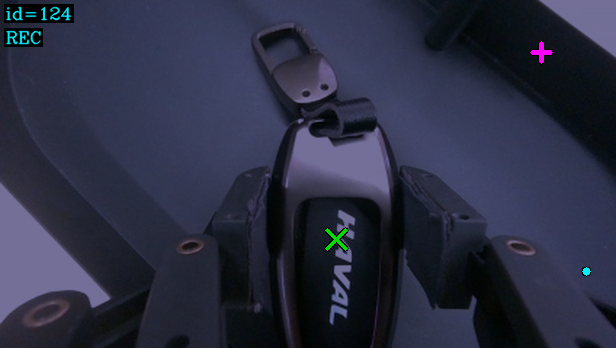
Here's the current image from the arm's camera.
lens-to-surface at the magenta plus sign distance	11 cm.
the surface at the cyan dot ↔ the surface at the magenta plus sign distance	8 cm.
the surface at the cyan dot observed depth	12 cm.
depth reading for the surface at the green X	8 cm.
